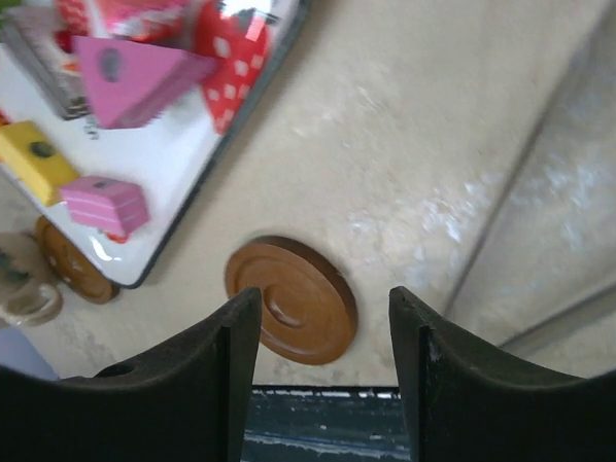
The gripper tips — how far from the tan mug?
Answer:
Around 410 millimetres to the tan mug.
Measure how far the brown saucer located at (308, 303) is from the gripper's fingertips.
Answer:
140 millimetres in a straight line.
